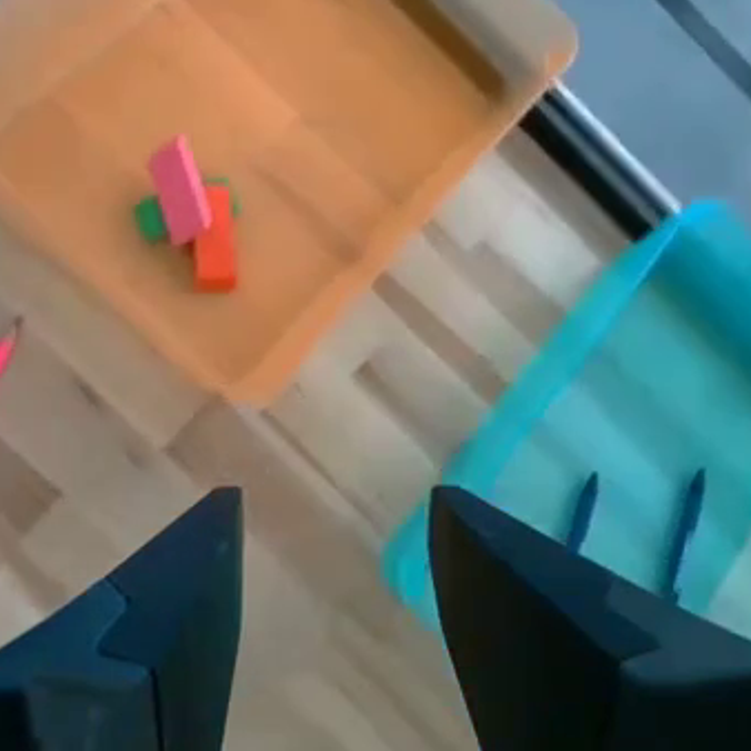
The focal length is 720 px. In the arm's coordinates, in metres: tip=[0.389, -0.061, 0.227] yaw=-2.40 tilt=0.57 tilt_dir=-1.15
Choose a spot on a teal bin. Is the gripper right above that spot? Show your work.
Teal bin: pixel (676, 414)
Spot straight below the gripper: (201, 517)
Gap right in the image ≈ 0.273 m
Gap up in the image ≈ 0.060 m
Image right, in the arm's axes = (cos(yaw), sin(yaw)) = (cos(-2.40), sin(-2.40)) = (-0.737, -0.675)
Image up, in the arm's axes = (-sin(yaw), cos(yaw)) = (0.675, -0.737)
Move = gap right * image right + gap up * image up = 0.273 * (-0.737, -0.675) + 0.060 * (0.675, -0.737) = (-0.161, -0.228) m
Goal = tip + move = (0.389, -0.061) + (-0.161, -0.228) = (0.228, -0.289) m
Distance to move = sqrt((-0.161)^2 + (-0.228)^2) = 0.279 m
Lined up (within 0.02 m)? 0.279 >= 0.02, so no
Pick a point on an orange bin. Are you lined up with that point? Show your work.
Orange bin: pixel (218, 145)
Spot straight below the gripper: (201, 517)
Gap right in the image ≈ 0.004 m
Gap up in the image ≈ 0.188 m
Image right, in the arm's axes = (cos(yaw), sin(yaw)) = (cos(-2.40), sin(-2.40)) = (-0.737, -0.675)
Image up, in the arm's axes = (-sin(yaw), cos(yaw)) = (0.675, -0.737)
Move = gap right * image right + gap up * image up = 0.004 * (-0.737, -0.675) + 0.188 * (0.675, -0.737) = (0.124, -0.141) m
Goal = tip + move = (0.389, -0.061) + (0.124, -0.141) = (0.513, -0.202) m
Distance to move = sqrt(0.124^2 + (-0.141)^2) = 0.188 m
Lined up (within 0.02 m)? 0.188 >= 0.02, so no
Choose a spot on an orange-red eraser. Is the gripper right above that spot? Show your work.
Orange-red eraser: pixel (216, 254)
Spot straight below the gripper: (201, 517)
Gap right in the image ≈ 0.002 m
Gap up in the image ≈ 0.124 m
Image right, in the arm's axes = (cos(yaw), sin(yaw)) = (cos(-2.40), sin(-2.40)) = (-0.737, -0.675)
Image up, in the arm's axes = (-sin(yaw), cos(yaw)) = (0.675, -0.737)
Move = gap right * image right + gap up * image up = 0.002 * (-0.737, -0.675) + 0.124 * (0.675, -0.737) = (0.082, -0.093) m
Goal = tip + move = (0.389, -0.061) + (0.082, -0.093) = (0.471, -0.154) m
Distance to move = sqrt(0.082^2 + (-0.093)^2) = 0.124 m
Lined up (within 0.02 m)? 0.124 >= 0.02, so no
